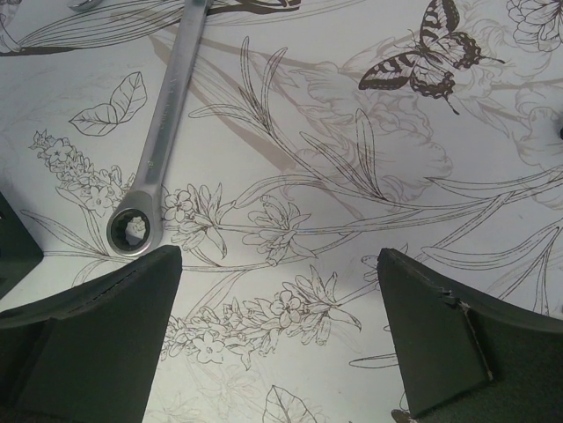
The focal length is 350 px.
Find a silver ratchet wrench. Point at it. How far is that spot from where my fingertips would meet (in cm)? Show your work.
Where the fingertips would meet: pixel (271, 255), depth ≈ 14.9 cm
Silver ratchet wrench: pixel (164, 132), depth ≈ 24.4 cm
Forward = object depth - fingertip depth = 24.4 - 14.9 = 9.5 cm
Right of the fingertips ≈ -7.9 cm
Down from the fingertips ≈ -7.5 cm
Distance = sqrt(forward^2 + right^2 + down^2) = sqrt(9.5^2 + (-7.9)^2 + (-7.5)^2) = 14.5 cm
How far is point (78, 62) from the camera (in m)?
0.270
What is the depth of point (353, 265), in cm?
21.6
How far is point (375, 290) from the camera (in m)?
0.212
